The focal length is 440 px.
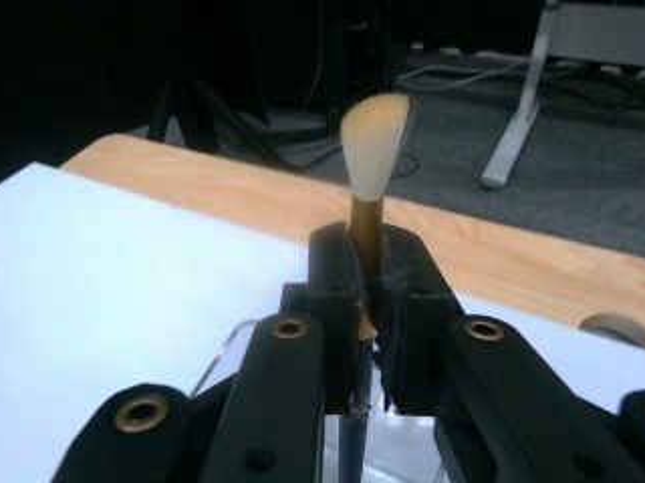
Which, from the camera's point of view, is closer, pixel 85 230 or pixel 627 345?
pixel 627 345

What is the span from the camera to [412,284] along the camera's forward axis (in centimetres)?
7.8

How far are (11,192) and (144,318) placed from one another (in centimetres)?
24.0

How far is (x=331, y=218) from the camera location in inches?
15.15

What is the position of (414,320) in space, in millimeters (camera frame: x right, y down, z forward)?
(16, 14, 75)

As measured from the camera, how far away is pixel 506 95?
1654mm

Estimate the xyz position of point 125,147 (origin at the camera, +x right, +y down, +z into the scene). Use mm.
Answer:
(-225, -107, 497)

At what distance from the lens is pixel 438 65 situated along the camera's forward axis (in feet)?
6.13

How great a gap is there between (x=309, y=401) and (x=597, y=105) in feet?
6.09

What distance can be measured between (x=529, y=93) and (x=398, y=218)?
126.7 cm

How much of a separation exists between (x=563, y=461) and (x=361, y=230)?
55mm

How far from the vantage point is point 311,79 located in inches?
53.69

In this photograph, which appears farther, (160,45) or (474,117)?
(474,117)

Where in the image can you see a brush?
(373, 172)

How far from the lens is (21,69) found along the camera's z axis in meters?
1.02

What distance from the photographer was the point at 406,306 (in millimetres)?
75

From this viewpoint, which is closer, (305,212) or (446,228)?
(446,228)

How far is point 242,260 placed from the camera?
0.33 m
